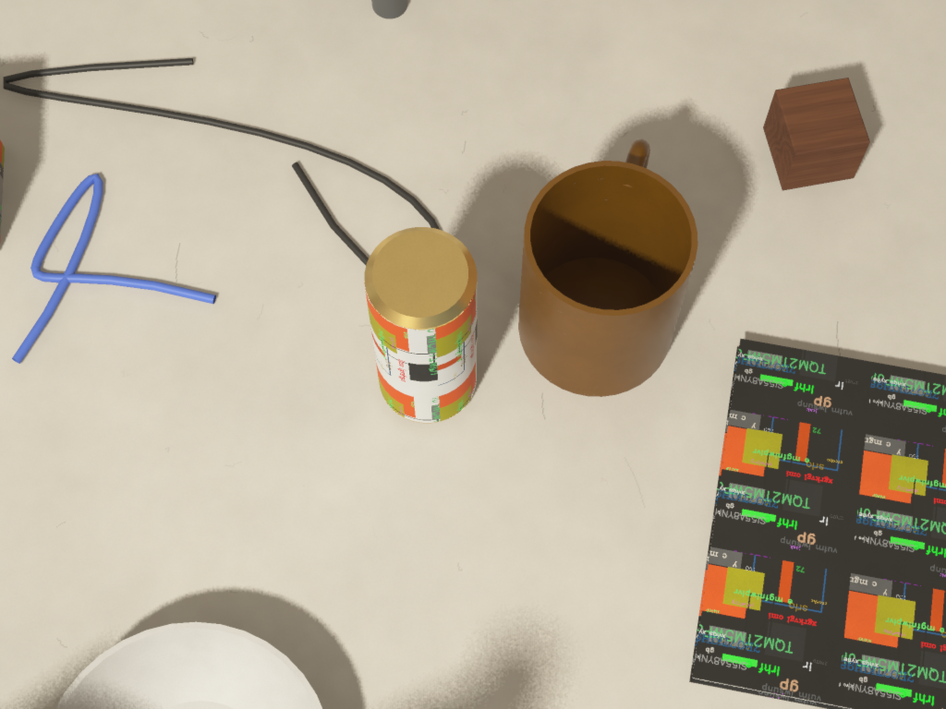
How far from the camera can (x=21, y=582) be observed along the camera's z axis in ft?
2.682

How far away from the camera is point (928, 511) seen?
82.0 cm

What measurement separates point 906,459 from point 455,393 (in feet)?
0.786

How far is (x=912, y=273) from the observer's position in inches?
34.87

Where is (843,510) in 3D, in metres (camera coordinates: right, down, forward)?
(0.192, 0.081, 0.820)

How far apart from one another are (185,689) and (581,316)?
27.1cm

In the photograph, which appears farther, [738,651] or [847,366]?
[847,366]

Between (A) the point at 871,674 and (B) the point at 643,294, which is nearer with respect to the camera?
(A) the point at 871,674

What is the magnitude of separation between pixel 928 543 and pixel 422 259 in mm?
303

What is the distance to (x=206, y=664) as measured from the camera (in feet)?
2.574

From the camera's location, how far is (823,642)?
31.22 inches

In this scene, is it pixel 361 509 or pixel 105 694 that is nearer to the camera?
pixel 105 694

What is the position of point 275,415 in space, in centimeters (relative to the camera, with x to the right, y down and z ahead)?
(-10.6, 3.3, 85.3)

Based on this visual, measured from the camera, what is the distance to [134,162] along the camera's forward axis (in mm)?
913

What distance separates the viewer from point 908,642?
79.3 centimetres

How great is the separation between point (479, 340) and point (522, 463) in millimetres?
75

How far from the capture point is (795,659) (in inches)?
31.10
